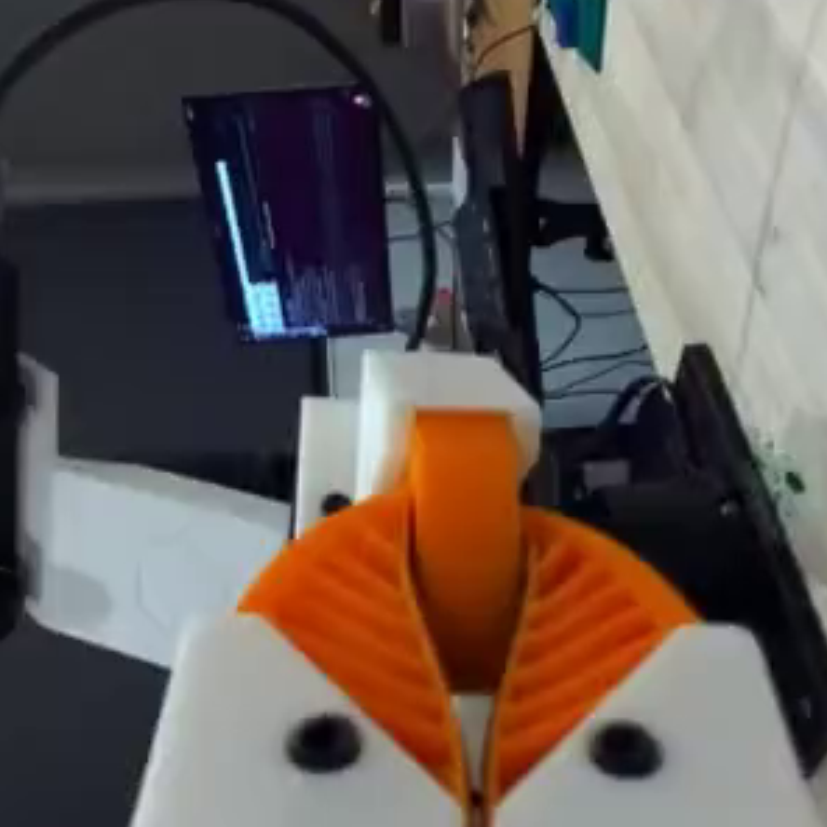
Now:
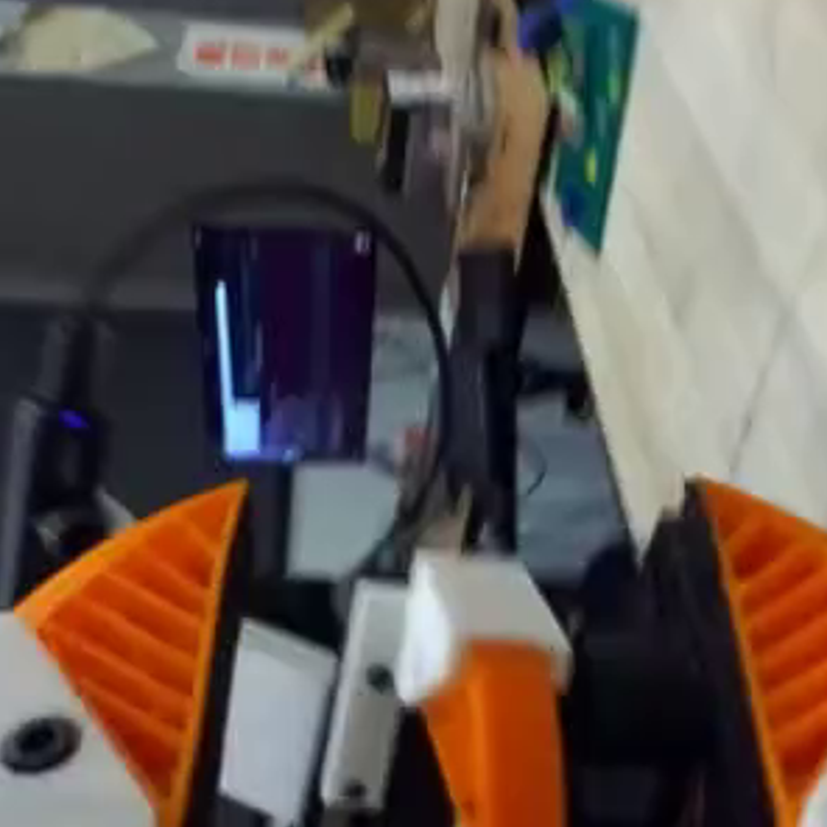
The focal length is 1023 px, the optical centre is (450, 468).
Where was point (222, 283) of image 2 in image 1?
[223, 162]
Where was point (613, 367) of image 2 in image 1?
[621, 187]
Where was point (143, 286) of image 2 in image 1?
[148, 174]
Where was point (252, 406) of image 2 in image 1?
[271, 283]
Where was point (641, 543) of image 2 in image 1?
[666, 374]
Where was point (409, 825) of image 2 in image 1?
hidden
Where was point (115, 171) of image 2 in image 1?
[101, 54]
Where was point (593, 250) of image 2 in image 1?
[593, 66]
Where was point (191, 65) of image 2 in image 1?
out of view
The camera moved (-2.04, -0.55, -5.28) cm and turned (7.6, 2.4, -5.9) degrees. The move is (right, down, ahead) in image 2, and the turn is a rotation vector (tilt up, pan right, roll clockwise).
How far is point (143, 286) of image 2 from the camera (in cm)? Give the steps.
Same point in image 1: (148, 174)
Lens distortion: small
Corrected for the turn = (148, 174) rotated by (-7.6, -2.4, 5.9) degrees = (135, 283)
Shift in x = 135 − 143 = -8 px, too small to triangulate
Depth ≈ 434.7 cm
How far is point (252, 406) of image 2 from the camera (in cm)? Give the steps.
Same point in image 1: (271, 283)
Lens distortion: small
Corrected for the turn = (271, 283) rotated by (-7.6, -2.4, 5.9) degrees = (243, 400)
Shift in x = 243 − 252 = -9 px, too small to triangulate
Depth ≈ 276.4 cm
